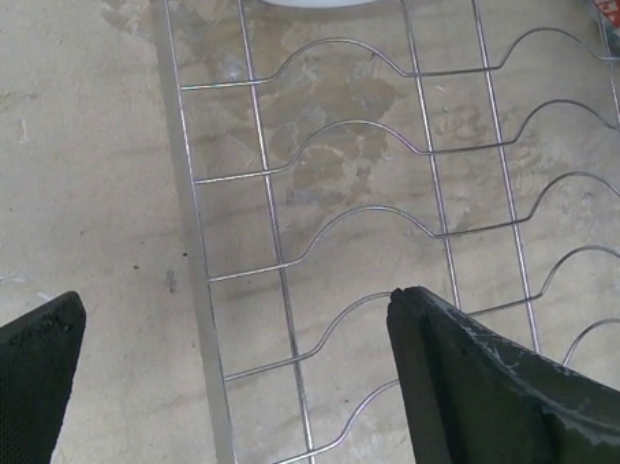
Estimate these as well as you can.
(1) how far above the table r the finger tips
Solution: The tips are 12.9 centimetres up.
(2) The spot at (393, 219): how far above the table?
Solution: Its height is 0.0 centimetres.
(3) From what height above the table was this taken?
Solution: The camera is at 27.2 centimetres.
